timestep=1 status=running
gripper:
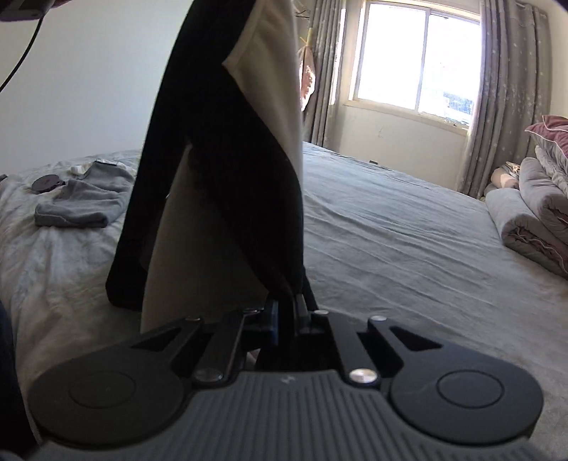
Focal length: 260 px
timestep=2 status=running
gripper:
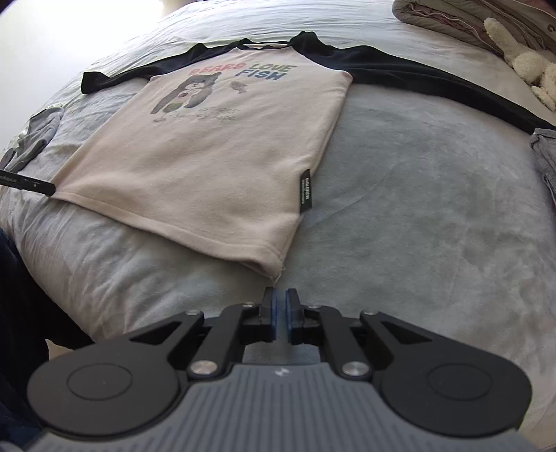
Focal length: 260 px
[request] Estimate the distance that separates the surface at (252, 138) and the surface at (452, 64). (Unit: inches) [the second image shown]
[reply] about 16.6 inches
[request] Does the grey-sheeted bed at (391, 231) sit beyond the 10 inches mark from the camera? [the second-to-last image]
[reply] yes
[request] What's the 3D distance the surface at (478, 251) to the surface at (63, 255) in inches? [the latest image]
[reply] about 15.3 inches
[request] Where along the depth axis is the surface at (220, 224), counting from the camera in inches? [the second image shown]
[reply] about 7.7 inches
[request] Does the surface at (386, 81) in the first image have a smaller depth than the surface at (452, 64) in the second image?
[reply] no
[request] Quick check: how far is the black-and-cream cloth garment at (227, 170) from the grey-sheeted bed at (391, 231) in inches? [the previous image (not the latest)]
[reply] about 21.0 inches
